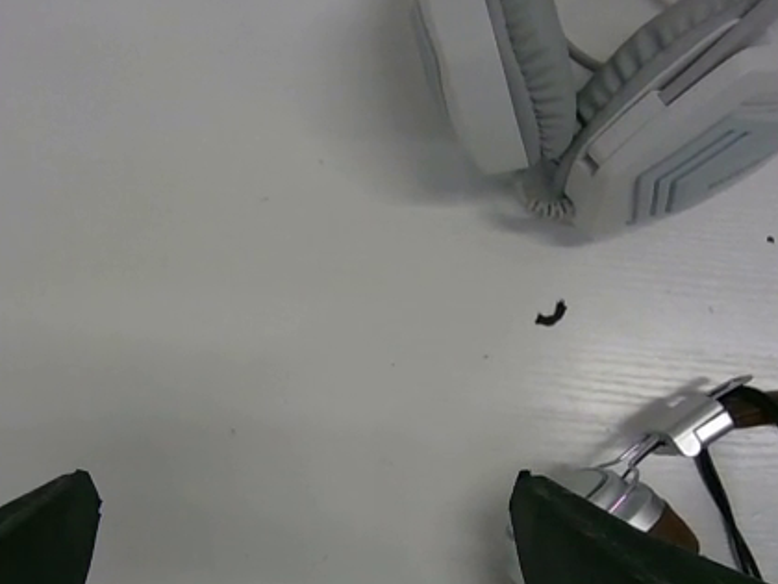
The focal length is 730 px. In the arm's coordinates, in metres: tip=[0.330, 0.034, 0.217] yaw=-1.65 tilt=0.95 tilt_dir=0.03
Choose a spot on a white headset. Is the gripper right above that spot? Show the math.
White headset: at (721, 80)
Going straight down, the gripper lands at: (387, 463)
Error right in the image ≈ 0.128 m
Error up in the image ≈ 0.136 m
Image right, in the arm's axes = (cos(yaw), sin(yaw)) = (cos(-1.65), sin(-1.65)) = (-0.079, -0.997)
Image up, in the arm's axes = (-sin(yaw), cos(yaw)) = (0.997, -0.079)
Move = error right * image right + error up * image up = 0.128 * (-0.079, -0.997) + 0.136 * (0.997, -0.079) = (0.125, -0.138) m
New position = tip + move = (0.330, 0.034) + (0.125, -0.138) = (0.455, -0.104) m
Length of the move = sqrt(0.125^2 + (-0.138)^2) = 0.186 m
Lined up (within 0.02 m)? 0.186 >= 0.02, so no
